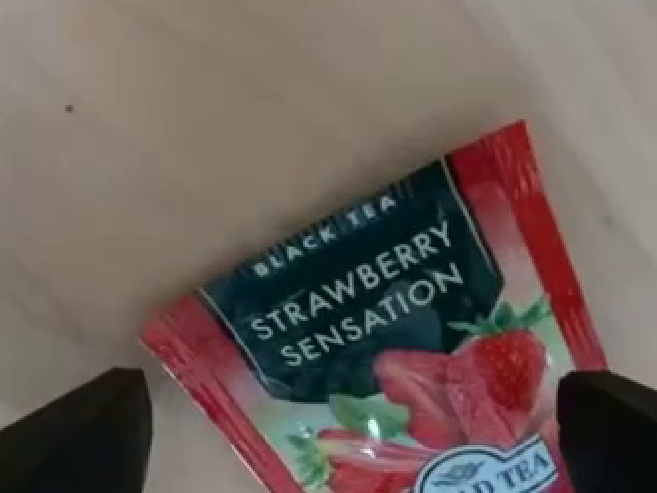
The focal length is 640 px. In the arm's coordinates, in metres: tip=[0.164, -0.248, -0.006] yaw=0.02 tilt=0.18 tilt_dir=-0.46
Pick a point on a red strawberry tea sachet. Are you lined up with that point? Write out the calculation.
Red strawberry tea sachet: at (388, 369)
Going straight down, the gripper lands at: (353, 378)
Error right in the picture: about 0.006 m
Error up in the picture: about 0.001 m
Picture right, in the arm's axes = (cos(yaw), sin(yaw)) = (cos(0.02), sin(0.02)) = (1.000, 0.020)
Picture up, in the arm's axes = (-sin(yaw), cos(yaw)) = (-0.020, 1.000)
Move = error right * picture right + error up * picture up = 0.006 * (1.000, 0.020) + 0.001 * (-0.020, 1.000) = (0.006, 0.001) m
Goal = tip + move = (0.164, -0.248) + (0.006, 0.001) = (0.170, -0.247) m
Length of the move = sqrt(0.006^2 + 0.001^2) = 0.006 m
Lined up (within 0.02 m)? 0.006 < 0.02, so yes
